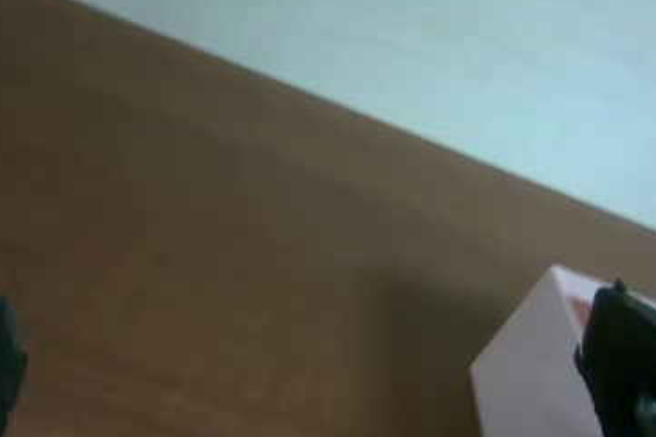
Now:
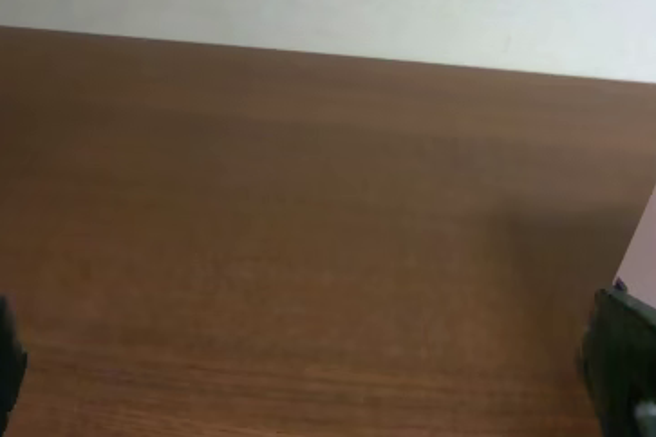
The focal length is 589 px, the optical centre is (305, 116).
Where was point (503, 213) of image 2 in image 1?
[387, 277]
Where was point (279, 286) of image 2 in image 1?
[156, 300]
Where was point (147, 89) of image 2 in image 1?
[67, 56]
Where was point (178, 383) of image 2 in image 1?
[24, 383]
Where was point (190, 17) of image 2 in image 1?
out of view
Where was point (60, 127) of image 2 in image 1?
out of view
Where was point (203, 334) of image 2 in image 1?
[64, 335]
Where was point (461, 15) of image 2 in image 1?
[395, 74]
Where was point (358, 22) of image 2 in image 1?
[297, 51]
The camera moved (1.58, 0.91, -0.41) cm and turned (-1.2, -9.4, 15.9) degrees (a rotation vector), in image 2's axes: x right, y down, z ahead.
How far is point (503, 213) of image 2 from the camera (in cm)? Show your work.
Same point in image 1: (387, 277)
Lens distortion: small
Without the rotation = (387, 277) rotated by (1.2, 9.4, -15.9) degrees = (528, 227)
Disparity in x = 528 - 503 = 25 px
Pixels from centre = 528 - 305 = 223 px
Depth = (focal length · move right - pixels from centre · move ahead) / disparity = (589 · 1.58 - 223 · (-0.41)) / 25 = (930.62 - (-91.43)) / 25 = 1022.05 / 25 = 40.9 cm
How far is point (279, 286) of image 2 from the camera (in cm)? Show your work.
Same point in image 1: (156, 300)
Lens distortion: small
Without the rotation = (156, 300) rotated by (1.2, 9.4, -15.9) degrees = (307, 303)
Disparity in x = 307 - 279 = 28 px
Pixels from centre = 307 - 305 = 2 px
Depth = (focal length · move right - pixels from centre · move ahead) / disparity = (589 · 1.58 - 2 · (-0.41)) / 28 = (930.62 - (-0.82)) / 28 = 931.44 / 28 = 33.3 cm
